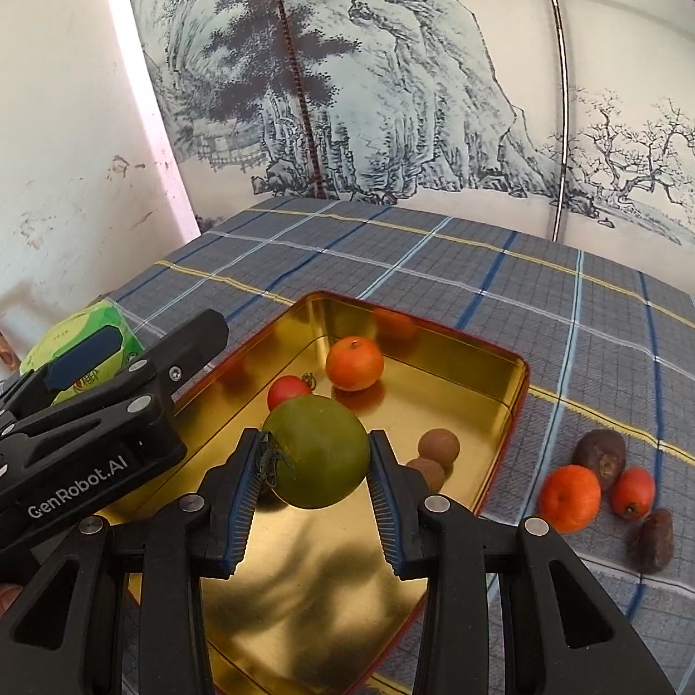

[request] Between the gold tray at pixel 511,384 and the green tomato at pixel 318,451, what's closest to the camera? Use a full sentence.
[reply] Between the gold tray at pixel 511,384 and the green tomato at pixel 318,451, the one that comes first in depth is the green tomato.
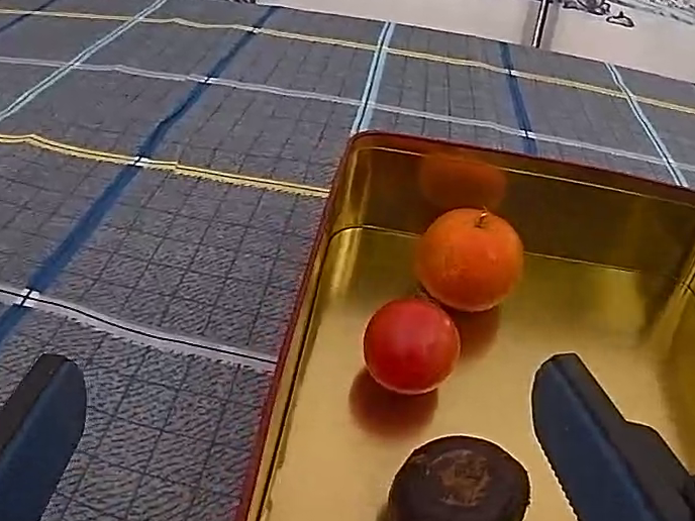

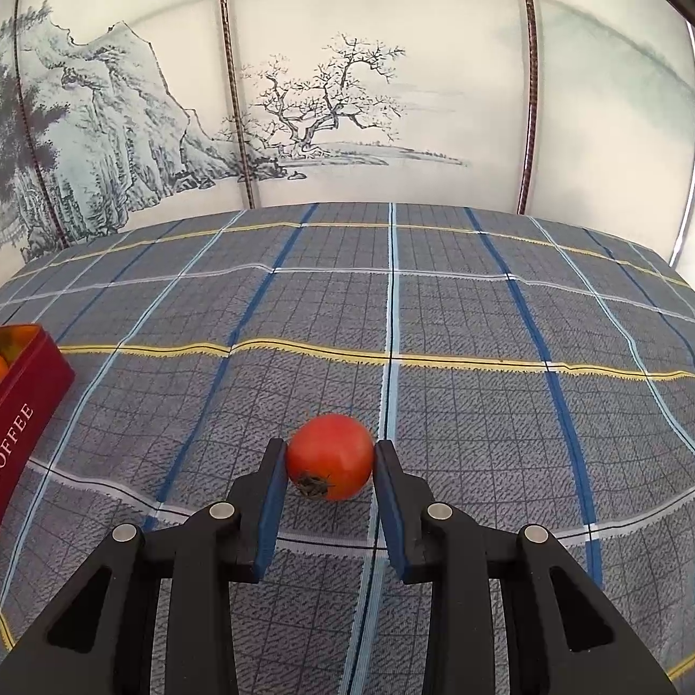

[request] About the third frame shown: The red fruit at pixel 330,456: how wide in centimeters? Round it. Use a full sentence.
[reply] To fit around the red fruit at pixel 330,456, the fingers should spread 3 cm.
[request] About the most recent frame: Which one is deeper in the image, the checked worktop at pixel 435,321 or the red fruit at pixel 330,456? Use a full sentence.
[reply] Between the checked worktop at pixel 435,321 and the red fruit at pixel 330,456, the one that lies farther from the camera is the checked worktop.
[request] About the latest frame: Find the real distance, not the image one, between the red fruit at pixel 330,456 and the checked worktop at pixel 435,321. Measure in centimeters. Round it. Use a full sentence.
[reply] The real-world distance between the red fruit at pixel 330,456 and the checked worktop at pixel 435,321 is approximately 15 cm.
